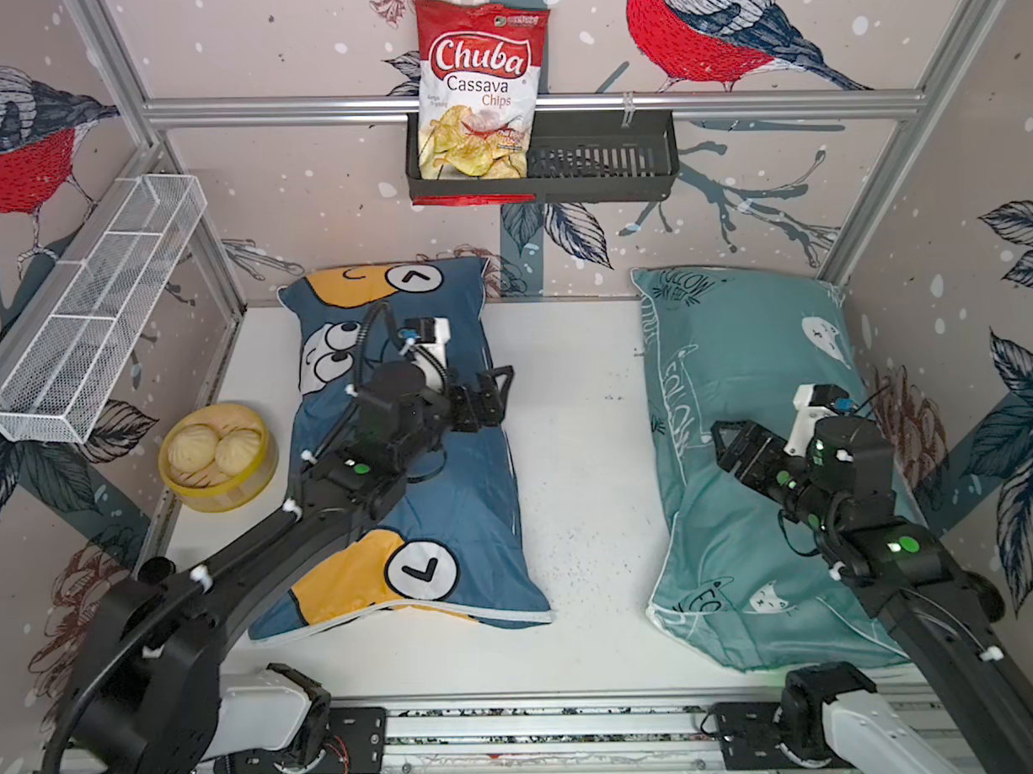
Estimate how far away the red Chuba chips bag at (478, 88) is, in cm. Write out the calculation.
True span ≈ 17.8 cm
Edges: (416, 88), (541, 88)
Span in the image = 541 − 416 = 125 px
Focal length ≈ 610 px
Distance from the camera = focal length × true span ÷ span in the image = 610 × 17.8 ÷ 125 = 86.9 cm
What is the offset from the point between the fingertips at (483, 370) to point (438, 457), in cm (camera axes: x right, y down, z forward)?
-5.1, 10.0, -8.9
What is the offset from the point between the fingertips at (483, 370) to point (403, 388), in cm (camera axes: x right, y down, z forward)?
-7.6, 1.2, -19.7
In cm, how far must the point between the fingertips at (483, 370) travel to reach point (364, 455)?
22.3
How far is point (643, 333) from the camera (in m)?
1.167
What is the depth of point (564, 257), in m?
1.213
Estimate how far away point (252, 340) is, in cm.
119.7
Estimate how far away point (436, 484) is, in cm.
72.9
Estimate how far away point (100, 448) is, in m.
0.875
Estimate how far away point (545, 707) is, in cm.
78.0
